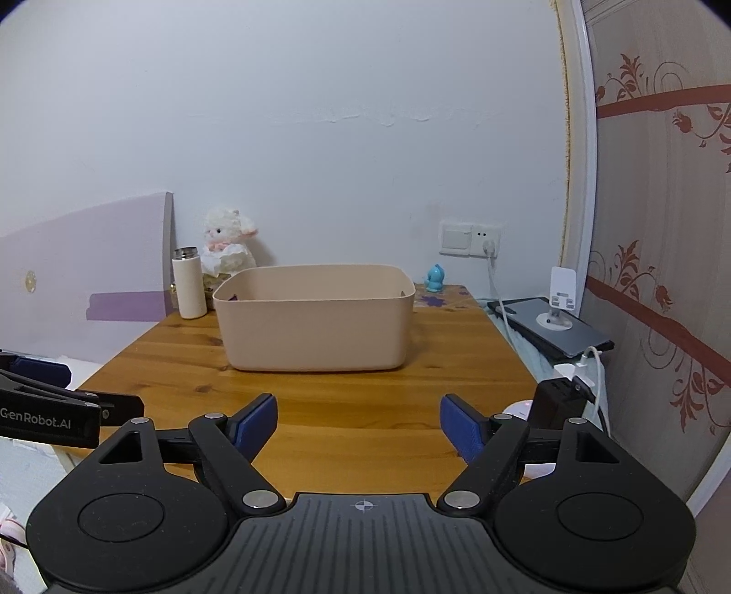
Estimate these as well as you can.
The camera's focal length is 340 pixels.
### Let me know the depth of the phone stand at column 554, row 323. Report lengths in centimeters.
74.8 cm

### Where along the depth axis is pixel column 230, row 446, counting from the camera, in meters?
0.076 m

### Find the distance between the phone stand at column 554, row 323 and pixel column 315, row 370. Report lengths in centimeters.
60.4 cm

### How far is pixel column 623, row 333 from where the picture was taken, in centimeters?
67.0 cm

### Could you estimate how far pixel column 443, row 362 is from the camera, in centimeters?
52.4 cm

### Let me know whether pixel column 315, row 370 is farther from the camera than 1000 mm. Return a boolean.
False

